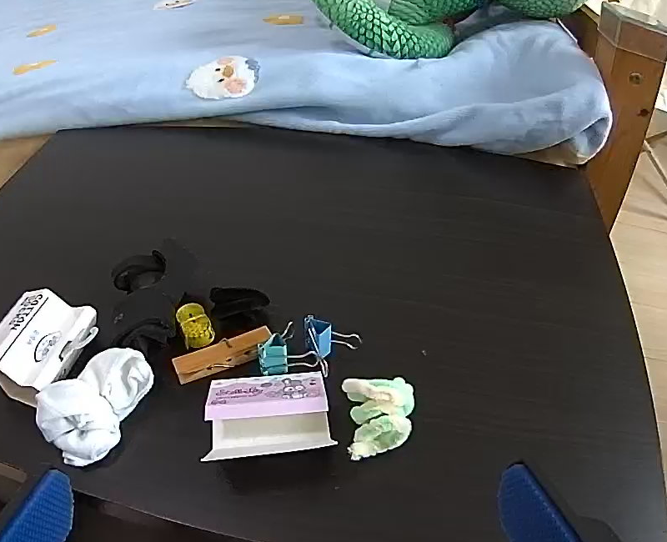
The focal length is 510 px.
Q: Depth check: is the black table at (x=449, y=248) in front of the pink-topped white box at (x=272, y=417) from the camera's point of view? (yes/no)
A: No
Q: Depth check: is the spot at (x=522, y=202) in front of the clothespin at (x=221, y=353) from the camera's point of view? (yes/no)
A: No
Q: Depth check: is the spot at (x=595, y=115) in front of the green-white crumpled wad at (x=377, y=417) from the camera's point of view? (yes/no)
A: No
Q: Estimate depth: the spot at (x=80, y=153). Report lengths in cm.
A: About 49.9 cm
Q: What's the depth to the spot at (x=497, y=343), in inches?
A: About 12.2 in
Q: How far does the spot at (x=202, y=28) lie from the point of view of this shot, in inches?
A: About 28.8 in
